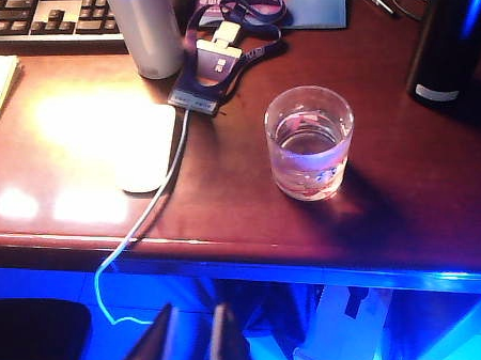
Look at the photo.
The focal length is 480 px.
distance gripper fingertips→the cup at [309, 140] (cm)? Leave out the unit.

38.0

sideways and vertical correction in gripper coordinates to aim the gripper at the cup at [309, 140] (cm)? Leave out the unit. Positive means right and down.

(6.9, 16.6)

